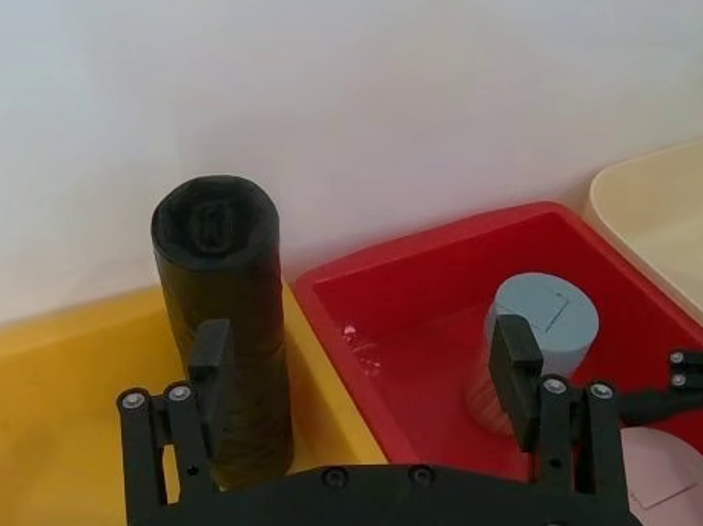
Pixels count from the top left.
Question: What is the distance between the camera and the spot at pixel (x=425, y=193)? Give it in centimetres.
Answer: 34.0 centimetres.

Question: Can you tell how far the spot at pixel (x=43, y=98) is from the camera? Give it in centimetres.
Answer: 21.2 centimetres.

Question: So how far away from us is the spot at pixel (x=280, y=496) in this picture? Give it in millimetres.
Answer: 114 millimetres.

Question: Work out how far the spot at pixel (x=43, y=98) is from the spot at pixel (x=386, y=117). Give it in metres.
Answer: 0.149 metres.

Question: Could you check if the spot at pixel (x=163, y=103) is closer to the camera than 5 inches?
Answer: No.

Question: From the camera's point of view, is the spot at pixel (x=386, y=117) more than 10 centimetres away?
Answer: Yes.

